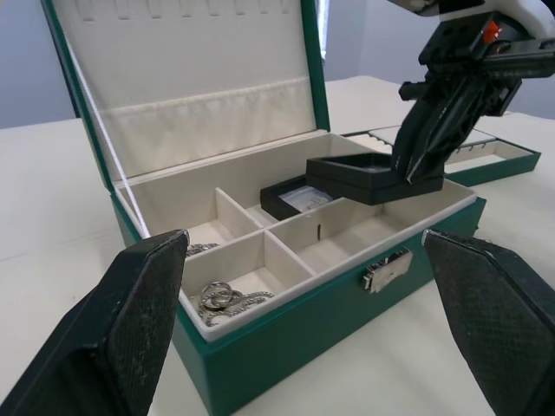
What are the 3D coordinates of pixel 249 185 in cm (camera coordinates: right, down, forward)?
(-2.6, -2.1, 31.3)

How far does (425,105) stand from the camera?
203mm

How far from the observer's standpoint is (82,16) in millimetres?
241

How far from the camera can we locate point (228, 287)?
0.757ft

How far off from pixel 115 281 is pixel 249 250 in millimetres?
174

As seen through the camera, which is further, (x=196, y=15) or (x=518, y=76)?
(x=196, y=15)

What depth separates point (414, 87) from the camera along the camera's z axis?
0.23 metres

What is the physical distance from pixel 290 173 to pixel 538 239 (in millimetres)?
226

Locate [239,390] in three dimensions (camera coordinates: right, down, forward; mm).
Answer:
(-18, 88, 163)

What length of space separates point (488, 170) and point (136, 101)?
0.37m

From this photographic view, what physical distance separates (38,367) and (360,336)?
189mm

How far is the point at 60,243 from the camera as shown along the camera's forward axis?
11.73 inches

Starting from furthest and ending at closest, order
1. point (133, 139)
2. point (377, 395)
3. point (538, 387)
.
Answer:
point (133, 139) → point (377, 395) → point (538, 387)

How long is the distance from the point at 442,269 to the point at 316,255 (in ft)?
0.60

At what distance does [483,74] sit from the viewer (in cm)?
18.6

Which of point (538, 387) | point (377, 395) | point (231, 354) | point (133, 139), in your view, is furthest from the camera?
point (133, 139)

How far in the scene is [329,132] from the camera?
360 millimetres

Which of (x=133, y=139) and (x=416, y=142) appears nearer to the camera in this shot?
(x=416, y=142)

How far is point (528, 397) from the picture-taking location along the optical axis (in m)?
0.06

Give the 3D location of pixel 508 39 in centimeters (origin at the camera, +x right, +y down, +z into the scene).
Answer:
(12.5, -9.1, 18.2)

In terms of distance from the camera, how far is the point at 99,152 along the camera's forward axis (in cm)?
25.0

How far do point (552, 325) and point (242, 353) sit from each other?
0.12m

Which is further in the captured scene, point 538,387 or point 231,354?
point 231,354
